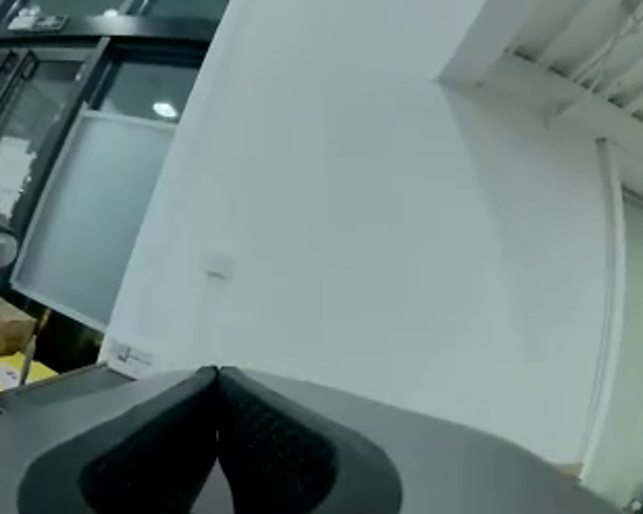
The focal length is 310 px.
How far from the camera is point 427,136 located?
1412mm

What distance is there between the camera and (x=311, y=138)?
4.331 feet

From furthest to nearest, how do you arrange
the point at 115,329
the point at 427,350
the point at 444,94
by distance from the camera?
the point at 444,94 → the point at 427,350 → the point at 115,329

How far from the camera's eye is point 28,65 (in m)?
1.420

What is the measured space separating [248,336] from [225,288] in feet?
0.671

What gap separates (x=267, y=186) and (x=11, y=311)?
139.3 centimetres

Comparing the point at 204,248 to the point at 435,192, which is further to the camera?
the point at 435,192

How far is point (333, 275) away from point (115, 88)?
187.0cm

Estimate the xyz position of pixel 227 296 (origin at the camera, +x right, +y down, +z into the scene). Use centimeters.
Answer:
(-35.4, 15.9, 117.6)

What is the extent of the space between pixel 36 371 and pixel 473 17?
2359 mm

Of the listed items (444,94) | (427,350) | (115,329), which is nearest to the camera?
(115,329)

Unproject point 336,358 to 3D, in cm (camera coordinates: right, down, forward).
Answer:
(6.4, 38.5, 121.0)

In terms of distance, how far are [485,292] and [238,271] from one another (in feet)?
3.383

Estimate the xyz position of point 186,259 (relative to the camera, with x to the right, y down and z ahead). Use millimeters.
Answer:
(-531, 16, 1168)

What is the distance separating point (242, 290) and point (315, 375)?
42.7 cm

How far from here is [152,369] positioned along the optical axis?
0.717 meters

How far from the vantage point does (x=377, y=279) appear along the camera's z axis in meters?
1.276

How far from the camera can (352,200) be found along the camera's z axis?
130.7 cm

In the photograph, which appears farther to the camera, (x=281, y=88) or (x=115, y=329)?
(x=281, y=88)

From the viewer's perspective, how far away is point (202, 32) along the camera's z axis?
1.579 metres

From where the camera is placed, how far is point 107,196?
143.9cm

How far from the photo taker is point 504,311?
4.432 feet

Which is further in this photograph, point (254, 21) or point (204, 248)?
point (254, 21)
